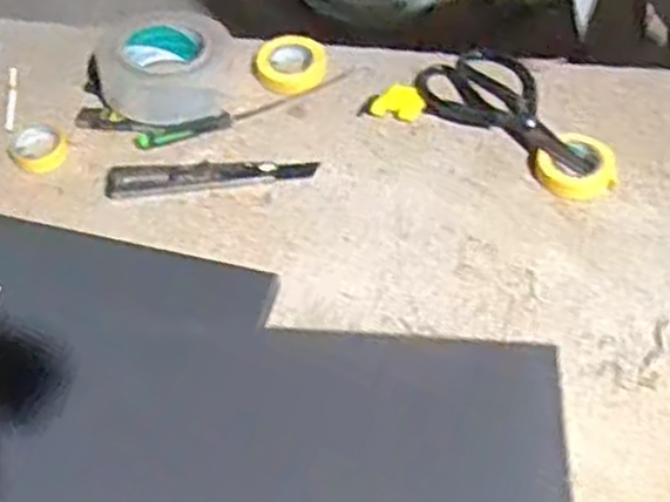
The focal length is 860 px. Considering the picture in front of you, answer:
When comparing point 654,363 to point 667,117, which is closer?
point 654,363

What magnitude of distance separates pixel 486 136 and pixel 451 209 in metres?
0.087

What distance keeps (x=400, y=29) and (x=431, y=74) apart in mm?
1514

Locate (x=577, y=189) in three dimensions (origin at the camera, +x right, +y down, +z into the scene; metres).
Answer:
(0.205, -0.052, 0.736)

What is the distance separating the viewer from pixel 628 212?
72.1 cm

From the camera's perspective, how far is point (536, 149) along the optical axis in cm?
75.5

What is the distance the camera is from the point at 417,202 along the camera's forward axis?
739mm

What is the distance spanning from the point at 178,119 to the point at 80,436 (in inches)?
12.48

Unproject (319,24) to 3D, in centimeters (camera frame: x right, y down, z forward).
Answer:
(-4.0, -59.6, 225.9)

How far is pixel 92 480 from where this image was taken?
1.934 ft

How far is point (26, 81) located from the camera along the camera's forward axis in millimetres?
825

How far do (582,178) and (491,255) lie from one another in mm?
110

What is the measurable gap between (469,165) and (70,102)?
1.229 ft

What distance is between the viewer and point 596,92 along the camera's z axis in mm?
794

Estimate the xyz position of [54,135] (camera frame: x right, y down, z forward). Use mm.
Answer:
(-260, -107, 785)

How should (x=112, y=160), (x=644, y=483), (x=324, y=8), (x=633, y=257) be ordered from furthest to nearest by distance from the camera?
(x=324, y=8) > (x=112, y=160) > (x=633, y=257) > (x=644, y=483)

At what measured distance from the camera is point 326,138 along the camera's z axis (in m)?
0.782

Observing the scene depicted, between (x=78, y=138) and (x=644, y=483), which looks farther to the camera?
(x=78, y=138)

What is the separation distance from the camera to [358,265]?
70.0 centimetres

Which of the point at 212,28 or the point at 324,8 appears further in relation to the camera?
the point at 324,8

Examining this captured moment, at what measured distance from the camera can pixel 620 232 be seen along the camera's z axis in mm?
710

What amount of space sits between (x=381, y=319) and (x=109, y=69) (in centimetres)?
36.3

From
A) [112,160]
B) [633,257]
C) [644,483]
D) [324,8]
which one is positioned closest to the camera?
[644,483]
